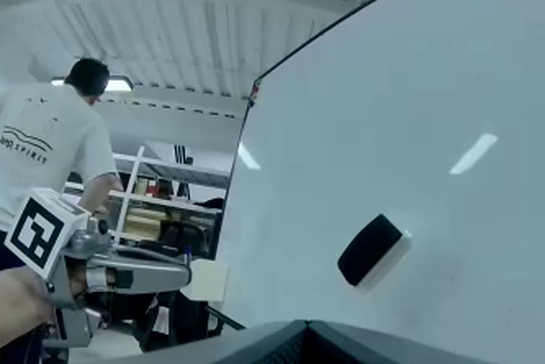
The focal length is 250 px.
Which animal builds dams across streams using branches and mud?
Beavers build dams from branches and mud.

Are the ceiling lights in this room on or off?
The ceiling light in view is on.

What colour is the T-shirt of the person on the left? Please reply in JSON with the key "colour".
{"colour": "white"}

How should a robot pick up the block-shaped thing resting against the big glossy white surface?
Grip it gently across its narrower sides and lift it straight off the surface without scraping.

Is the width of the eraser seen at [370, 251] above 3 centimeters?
Yes

